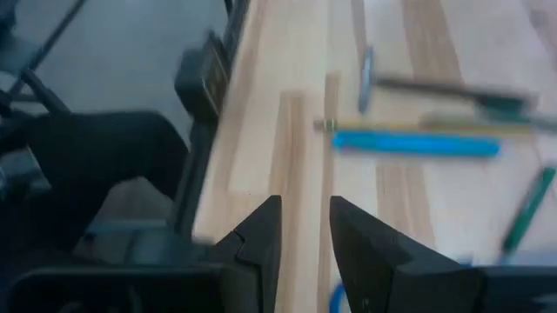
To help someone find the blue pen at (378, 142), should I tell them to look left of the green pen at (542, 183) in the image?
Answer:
yes
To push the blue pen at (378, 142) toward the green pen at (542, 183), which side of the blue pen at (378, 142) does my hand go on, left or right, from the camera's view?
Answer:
left
